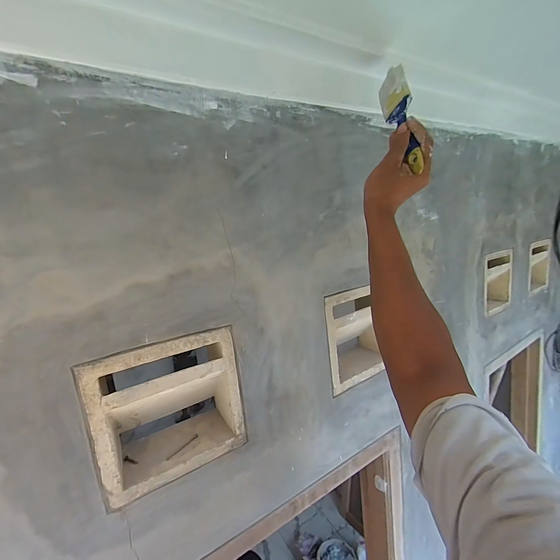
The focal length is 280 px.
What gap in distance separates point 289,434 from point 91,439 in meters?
0.309

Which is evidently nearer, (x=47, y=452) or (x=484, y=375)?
(x=47, y=452)

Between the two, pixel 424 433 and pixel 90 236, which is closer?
pixel 424 433

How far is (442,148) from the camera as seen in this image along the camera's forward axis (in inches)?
27.28

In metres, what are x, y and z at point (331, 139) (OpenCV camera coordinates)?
(0.091, -0.248, 0.497)

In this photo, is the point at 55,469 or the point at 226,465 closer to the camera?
the point at 55,469

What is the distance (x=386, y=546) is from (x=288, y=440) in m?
0.550

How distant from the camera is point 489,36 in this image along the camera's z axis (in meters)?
0.920

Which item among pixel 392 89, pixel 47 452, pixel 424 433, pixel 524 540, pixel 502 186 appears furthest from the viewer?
pixel 502 186

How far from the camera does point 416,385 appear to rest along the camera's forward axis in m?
0.348

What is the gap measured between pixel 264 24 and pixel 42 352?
0.604m

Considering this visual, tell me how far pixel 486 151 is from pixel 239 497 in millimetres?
1053

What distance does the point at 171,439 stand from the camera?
0.466m

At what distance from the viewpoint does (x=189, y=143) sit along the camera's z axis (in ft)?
1.236

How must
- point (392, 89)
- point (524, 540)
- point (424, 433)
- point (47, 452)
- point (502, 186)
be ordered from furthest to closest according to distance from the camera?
point (502, 186)
point (392, 89)
point (47, 452)
point (424, 433)
point (524, 540)

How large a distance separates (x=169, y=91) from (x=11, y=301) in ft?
1.013

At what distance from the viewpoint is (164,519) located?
409mm

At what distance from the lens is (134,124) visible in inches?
13.52

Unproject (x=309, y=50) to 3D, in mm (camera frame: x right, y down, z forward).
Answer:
(54, -414, 507)

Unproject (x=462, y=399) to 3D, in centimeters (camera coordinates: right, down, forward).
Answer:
(18.2, 11.9, 28.2)

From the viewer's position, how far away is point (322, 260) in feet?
1.682

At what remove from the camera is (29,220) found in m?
0.303

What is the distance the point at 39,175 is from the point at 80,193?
0.038 meters
